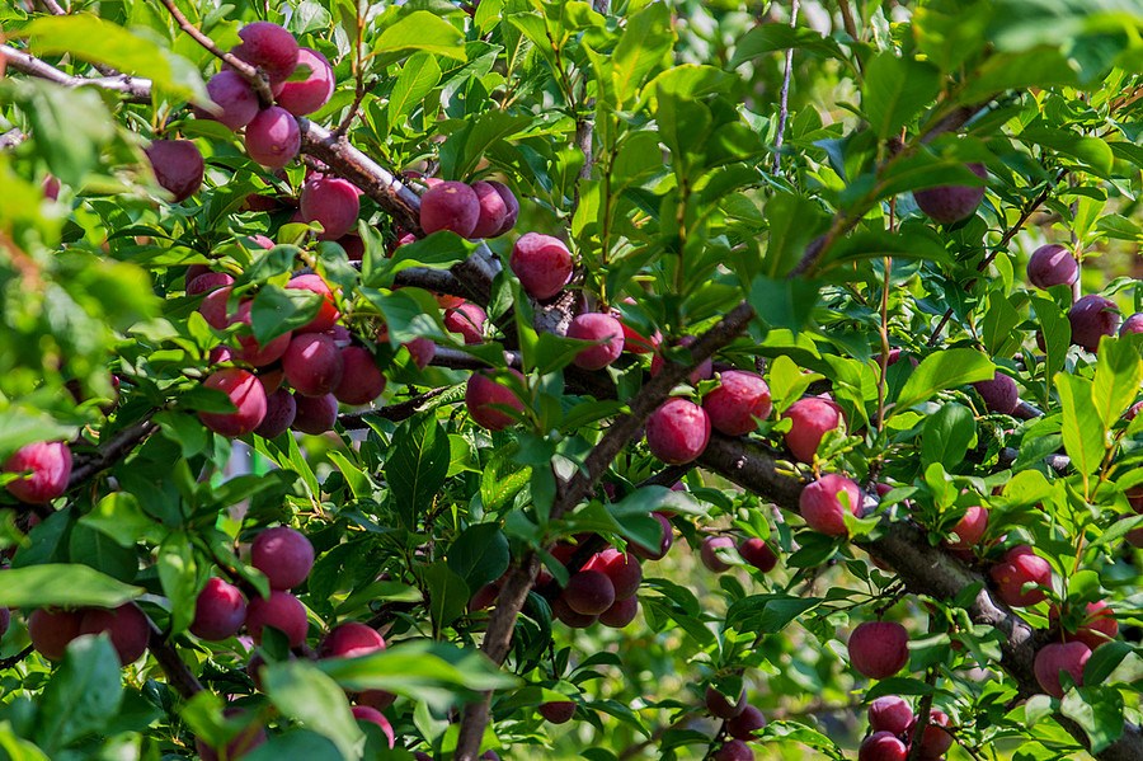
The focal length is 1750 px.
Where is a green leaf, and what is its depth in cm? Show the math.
Location: (80, 693)
Endpoints: (50, 750), (109, 639)
Apparent size = √((109 - 50)² + (750 - 639)²) = 126 px
Actual size ≈ 5.8 cm
Distance from the camera = focal length · actual size / apparent size = 1750 · 5.8 / 126 = 80.6 cm
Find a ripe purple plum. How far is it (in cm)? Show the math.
Location: (738, 403)
Endpoints: (714, 428), (761, 376)
Apparent size = √((761 - 714)² + (428 - 376)²) = 70 px
Actual size ≈ 4.2 cm
Distance from the camera = focal length · actual size / apparent size = 1750 · 4.2 / 70 = 105.0 cm
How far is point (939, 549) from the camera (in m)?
1.083
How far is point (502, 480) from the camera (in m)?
1.161
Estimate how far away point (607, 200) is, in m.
1.054
